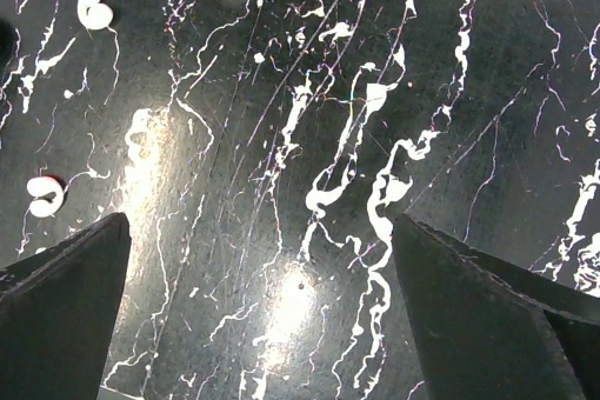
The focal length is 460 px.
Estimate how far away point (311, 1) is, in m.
0.300
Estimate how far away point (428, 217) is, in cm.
30.0
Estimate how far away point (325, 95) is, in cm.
30.2
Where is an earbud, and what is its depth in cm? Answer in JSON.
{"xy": [44, 188], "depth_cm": 31.9}
